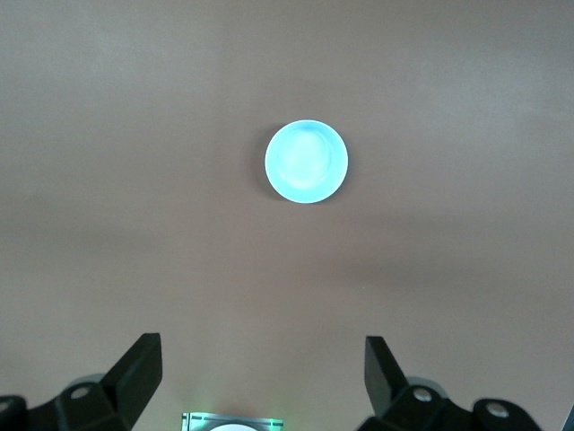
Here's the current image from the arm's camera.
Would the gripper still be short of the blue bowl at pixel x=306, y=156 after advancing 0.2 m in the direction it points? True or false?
True.
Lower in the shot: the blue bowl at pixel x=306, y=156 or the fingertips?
The fingertips are lower in the shot.
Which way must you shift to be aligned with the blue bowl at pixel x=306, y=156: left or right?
Looks like right.
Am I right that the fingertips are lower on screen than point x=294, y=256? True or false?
True.
